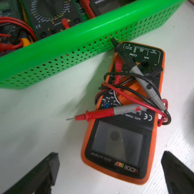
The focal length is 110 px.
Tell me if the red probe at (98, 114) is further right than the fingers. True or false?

False

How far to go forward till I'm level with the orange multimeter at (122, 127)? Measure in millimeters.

36 mm

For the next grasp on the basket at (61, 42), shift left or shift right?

Left

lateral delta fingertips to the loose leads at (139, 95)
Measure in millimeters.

Right: 32 mm

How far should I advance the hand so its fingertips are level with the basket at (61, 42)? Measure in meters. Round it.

0.04 m

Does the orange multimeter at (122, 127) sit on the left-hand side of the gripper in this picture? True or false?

False

